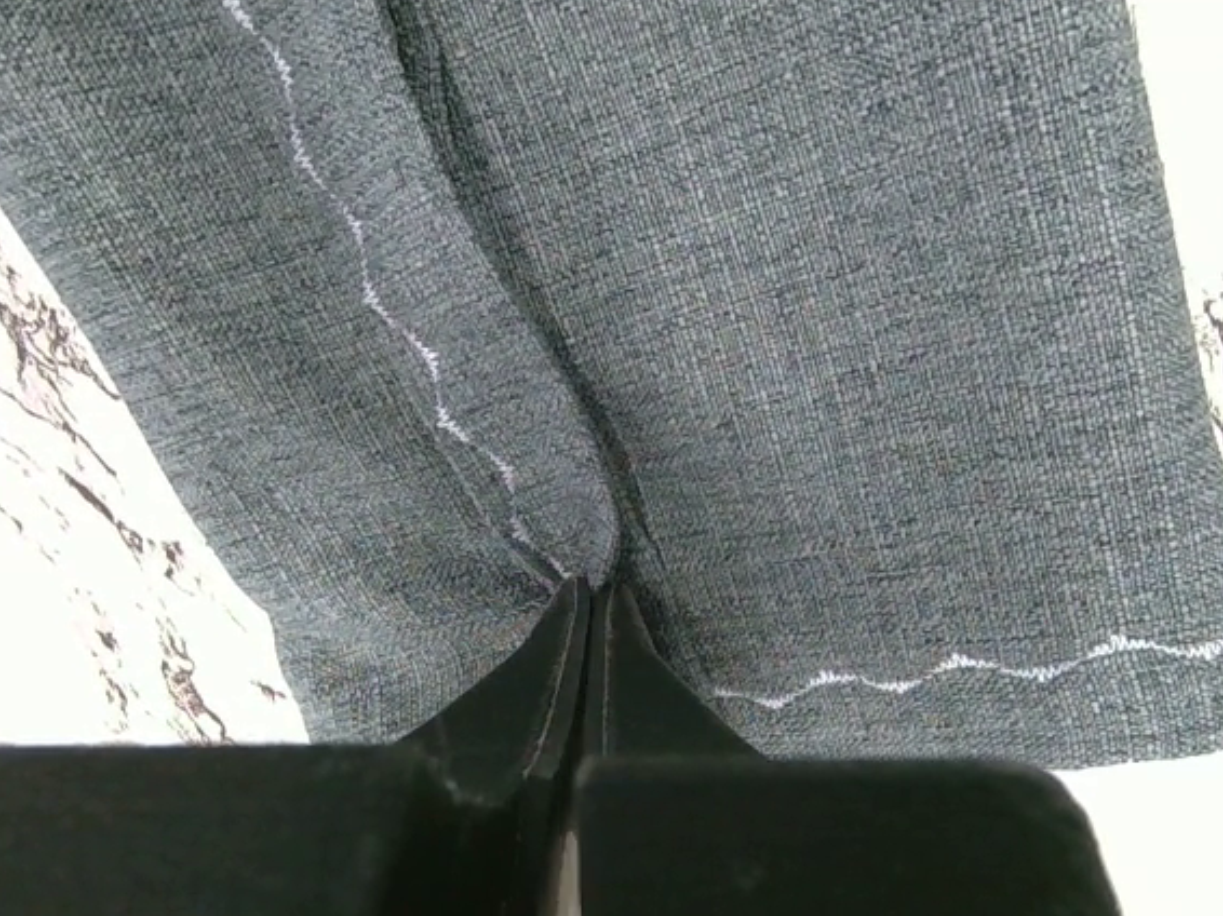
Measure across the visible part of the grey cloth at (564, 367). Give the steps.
True size ≈ 17.6 cm
Edges: (111, 367), (1198, 367)
Apparent size = 1198 - 111 = 1087 px
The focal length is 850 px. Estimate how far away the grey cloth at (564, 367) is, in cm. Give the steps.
Depth = focal length * true size / apparent size = 850 * 17.6 / 1087 = 13.8 cm
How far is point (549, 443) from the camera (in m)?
0.142
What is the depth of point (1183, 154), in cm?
12.0
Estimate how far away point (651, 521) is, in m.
0.148
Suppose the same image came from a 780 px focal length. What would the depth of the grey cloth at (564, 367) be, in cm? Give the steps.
Depth = focal length * true size / apparent size = 780 * 17.6 / 1087 = 12.6 cm
